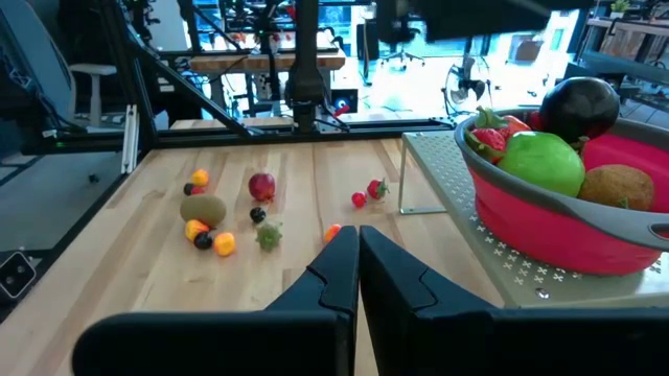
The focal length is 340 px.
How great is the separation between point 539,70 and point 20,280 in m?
4.257

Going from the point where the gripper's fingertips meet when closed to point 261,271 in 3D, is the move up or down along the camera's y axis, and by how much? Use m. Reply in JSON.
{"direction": "down", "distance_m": 0.092}

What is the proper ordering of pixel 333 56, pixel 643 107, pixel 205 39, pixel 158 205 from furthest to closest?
pixel 643 107 → pixel 205 39 → pixel 333 56 → pixel 158 205

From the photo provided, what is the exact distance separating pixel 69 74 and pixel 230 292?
26.01 inches

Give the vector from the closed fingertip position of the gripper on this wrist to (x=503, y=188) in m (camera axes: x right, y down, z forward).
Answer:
(0.104, -0.018, 0.120)

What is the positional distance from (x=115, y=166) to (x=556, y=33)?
4152 mm

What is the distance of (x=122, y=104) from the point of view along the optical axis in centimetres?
76.8

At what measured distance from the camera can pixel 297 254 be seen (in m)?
0.479

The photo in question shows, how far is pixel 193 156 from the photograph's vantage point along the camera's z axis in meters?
0.752

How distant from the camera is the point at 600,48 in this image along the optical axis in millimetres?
3086

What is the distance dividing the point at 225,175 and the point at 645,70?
12.108ft

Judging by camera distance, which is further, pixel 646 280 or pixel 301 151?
pixel 301 151

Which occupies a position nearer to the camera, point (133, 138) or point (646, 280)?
point (646, 280)

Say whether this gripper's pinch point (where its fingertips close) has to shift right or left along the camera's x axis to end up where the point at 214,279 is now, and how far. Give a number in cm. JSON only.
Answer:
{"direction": "left", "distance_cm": 16.3}

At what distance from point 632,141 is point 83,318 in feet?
1.957

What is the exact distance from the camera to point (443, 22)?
0.244 m

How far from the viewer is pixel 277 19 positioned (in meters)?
1.930

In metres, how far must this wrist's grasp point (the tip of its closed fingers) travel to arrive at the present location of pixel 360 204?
0.460

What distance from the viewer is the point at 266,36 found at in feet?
5.698

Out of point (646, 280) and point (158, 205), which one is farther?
point (158, 205)

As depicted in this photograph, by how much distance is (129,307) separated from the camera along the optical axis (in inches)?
15.65

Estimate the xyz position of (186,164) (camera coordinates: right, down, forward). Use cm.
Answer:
(-31.1, -4.9, 71.7)

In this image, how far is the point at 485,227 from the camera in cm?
30.6

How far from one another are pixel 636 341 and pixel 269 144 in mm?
794

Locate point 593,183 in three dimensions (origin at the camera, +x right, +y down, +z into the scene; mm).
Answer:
(202, -3, 262)

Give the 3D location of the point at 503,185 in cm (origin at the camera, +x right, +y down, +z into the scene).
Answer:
(11.4, -0.2, 22.8)

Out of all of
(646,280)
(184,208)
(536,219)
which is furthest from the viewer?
(184,208)
